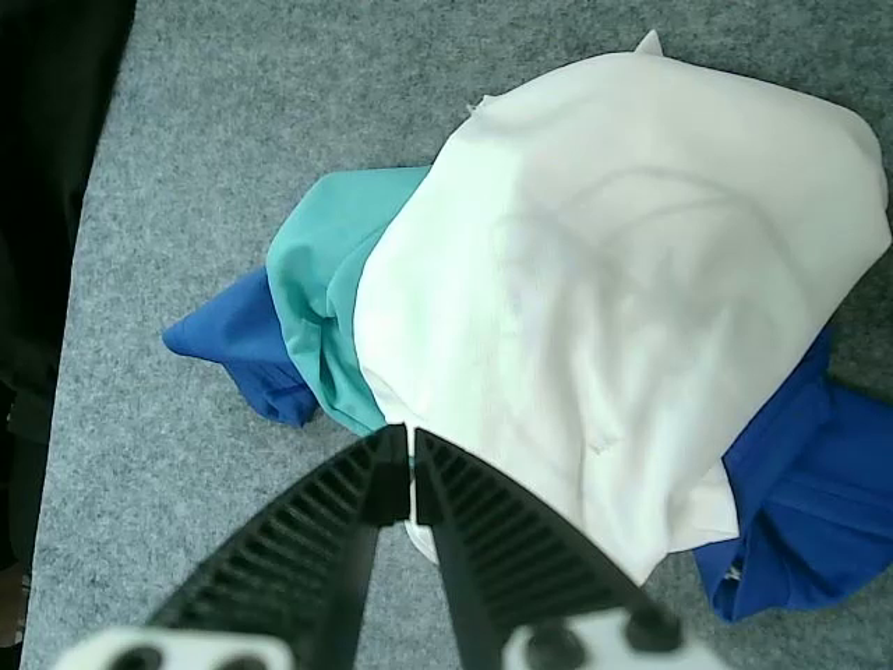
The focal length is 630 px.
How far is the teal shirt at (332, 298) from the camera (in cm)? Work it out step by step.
Actual size ≈ 11.0 cm
Opposite edges: (316, 395), (355, 171)
Size in the image = √((355 − 316)² + (395 − 171)²) = 227 px
Depth = focal length × actual size / size in the image = 630 × 11.0 / 227 = 30.5 cm
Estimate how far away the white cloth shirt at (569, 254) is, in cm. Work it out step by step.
Actual size ≈ 16.0 cm
Opposite edges: (426, 179), (790, 371)
Size in the image = √((790 − 426)² + (371 − 179)²) = 412 px
Depth = focal length × actual size / size in the image = 630 × 16.0 / 412 = 24.5 cm
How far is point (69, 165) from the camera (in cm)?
41.4
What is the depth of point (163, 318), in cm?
38.4
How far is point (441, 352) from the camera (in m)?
0.241
